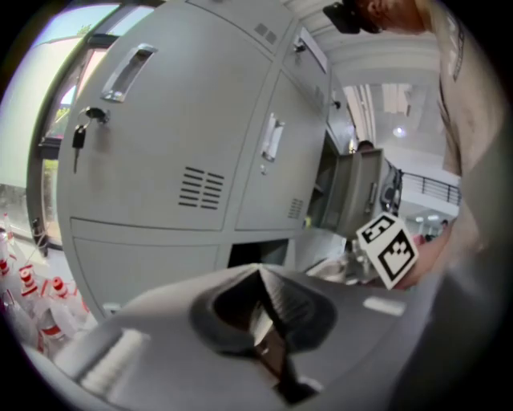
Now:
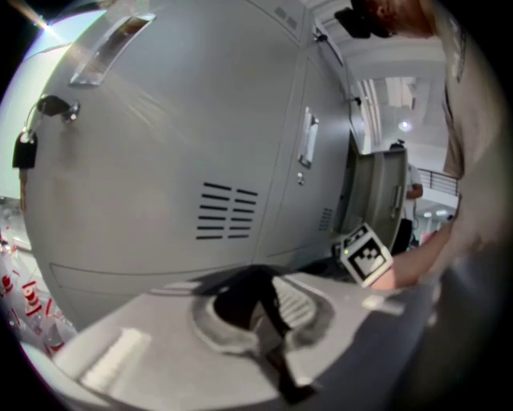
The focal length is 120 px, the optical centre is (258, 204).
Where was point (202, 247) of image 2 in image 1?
[182, 211]
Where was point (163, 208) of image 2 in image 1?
[159, 180]
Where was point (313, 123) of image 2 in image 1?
[278, 125]
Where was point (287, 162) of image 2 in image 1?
[250, 155]
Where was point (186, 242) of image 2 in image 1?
[171, 206]
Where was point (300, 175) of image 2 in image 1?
[262, 166]
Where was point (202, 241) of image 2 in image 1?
[182, 206]
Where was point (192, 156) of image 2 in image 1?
[179, 149]
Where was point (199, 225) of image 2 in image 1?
[181, 194]
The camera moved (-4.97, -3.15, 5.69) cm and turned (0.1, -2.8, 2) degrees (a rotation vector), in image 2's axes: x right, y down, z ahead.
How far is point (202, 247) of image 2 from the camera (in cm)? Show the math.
Match in image 1: (182, 211)
Lens distortion: too large to triangulate
Estimated depth ≈ 11.9 cm
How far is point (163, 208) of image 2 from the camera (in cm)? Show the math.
Match in image 1: (159, 180)
Lens distortion: too large to triangulate
Estimated depth ≈ 8.8 cm
